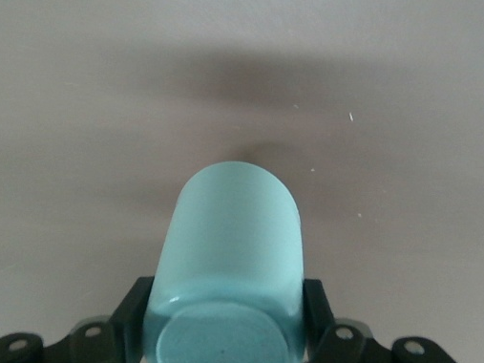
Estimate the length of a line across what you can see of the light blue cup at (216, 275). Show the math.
Physical span ≈ 5.9 cm
Edge pixels: (156, 275), (303, 275)
Span in the image = 303 − 156 = 147 px
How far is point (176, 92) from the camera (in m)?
0.258
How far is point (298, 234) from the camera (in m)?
0.184
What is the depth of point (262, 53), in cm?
24.9
